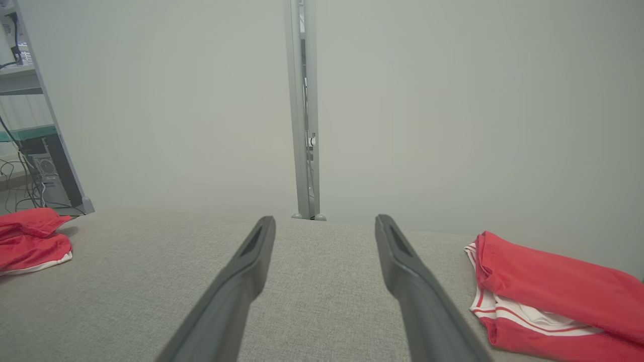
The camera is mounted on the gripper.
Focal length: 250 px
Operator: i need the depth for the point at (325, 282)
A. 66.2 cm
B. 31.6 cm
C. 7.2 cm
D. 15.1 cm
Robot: B
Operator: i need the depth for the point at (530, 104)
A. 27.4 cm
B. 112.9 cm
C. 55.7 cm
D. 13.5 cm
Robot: C
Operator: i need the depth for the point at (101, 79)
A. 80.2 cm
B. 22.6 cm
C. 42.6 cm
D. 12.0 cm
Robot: A
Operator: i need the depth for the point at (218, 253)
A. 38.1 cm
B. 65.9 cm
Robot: A
